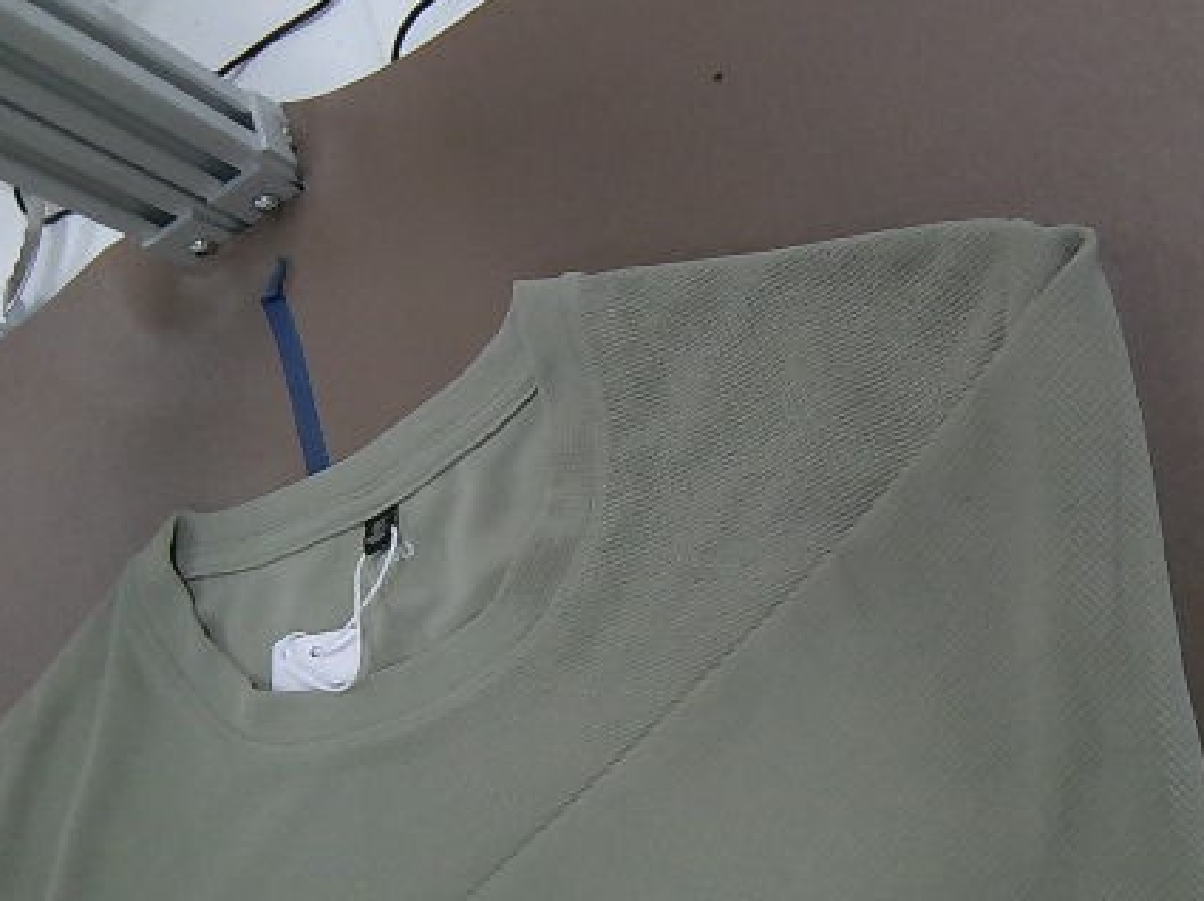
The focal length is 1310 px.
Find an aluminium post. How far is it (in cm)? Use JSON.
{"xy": [86, 103], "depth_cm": 41.2}
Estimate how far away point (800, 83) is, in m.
0.406
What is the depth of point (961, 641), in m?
0.358
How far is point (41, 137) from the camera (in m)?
0.414
